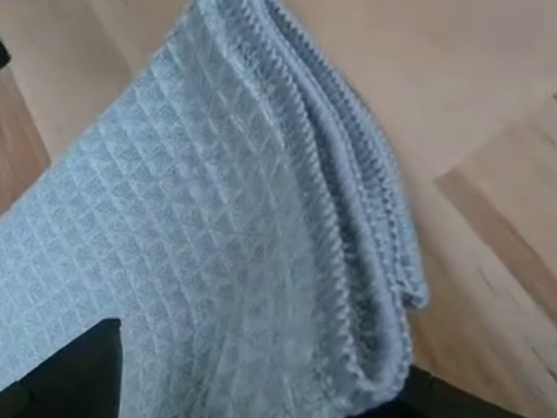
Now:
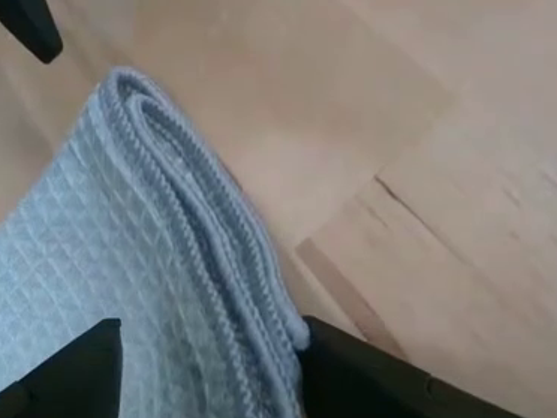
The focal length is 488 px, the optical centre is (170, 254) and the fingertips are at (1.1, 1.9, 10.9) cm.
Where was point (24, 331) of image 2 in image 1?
[93, 261]
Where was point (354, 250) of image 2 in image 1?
[516, 182]
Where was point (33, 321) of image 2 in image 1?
[105, 250]
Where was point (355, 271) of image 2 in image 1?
[515, 207]
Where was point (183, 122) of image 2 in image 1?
[305, 33]
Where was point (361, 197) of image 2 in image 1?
[533, 120]
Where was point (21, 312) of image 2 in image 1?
[91, 240]
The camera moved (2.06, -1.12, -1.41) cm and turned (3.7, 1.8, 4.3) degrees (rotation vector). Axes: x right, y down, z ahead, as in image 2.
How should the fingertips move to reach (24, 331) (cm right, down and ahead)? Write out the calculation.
Same point in image 1: (93, 261)
Lens distortion: small
Corrected for the turn = (93, 261) rotated by (-3.7, -1.8, -4.3) degrees = (79, 299)
Parallax in x = 79 - 24 = 55 px
Pixels from centre = 79 - 170 = -91 px
Depth = (focal length * move right - pixels from centre * move ahead) / parallax = (488 * 2.06 - (-91) * (-1.41)) / 55 = (1005.28 - 128.31) / 55 = 876.97 / 55 = 15.9 cm
Right of the camera = (x - centre x) * depth / focal length = (24 - 170) * 15.9 / 488 = -4.8 cm
Down from the camera = (y - centre y) * depth / focal length = (331 - 254) * 15.9 / 488 = 2.5 cm
Offset = (right, down, depth) - fingertips = (-4.8, 2.5, 15.9) - (1.1, 1.9, 10.9) = (-5.9, 0.6, 5.0) cm
Would closing now pinch that exact spot? no
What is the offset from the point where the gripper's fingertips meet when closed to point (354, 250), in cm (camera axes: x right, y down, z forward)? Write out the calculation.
Same point in image 1: (516, 182)
Lens distortion: small
Corrected for the turn = (516, 182) rotated by (-3.7, -1.8, -4.3) degrees = (486, 191)
Parallax in x = 486 - 354 = 132 px
Pixels from centre = 486 - 170 = 316 px
Depth = (focal length * move right - pixels from centre * move ahead) / parallax = (488 * 2.06 - 316 * (-1.41)) / 132 = (1005.28 - (-445.56)) / 132 = 1450.84 / 132 = 11.0 cm
Right of the camera = (x - centre x) * depth / focal length = (354 - 170) * 11.0 / 488 = 4.1 cm
Down from the camera = (y - centre y) * depth / focal length = (250 - 254) * 11.0 / 488 = -0.1 cm
Offset = (right, down, depth) - fingertips = (4.1, -0.1, 11.0) - (1.1, 1.9, 10.9) = (3.0, -2.0, 0.1) cm
Would closing now pinch that exact spot? maybe
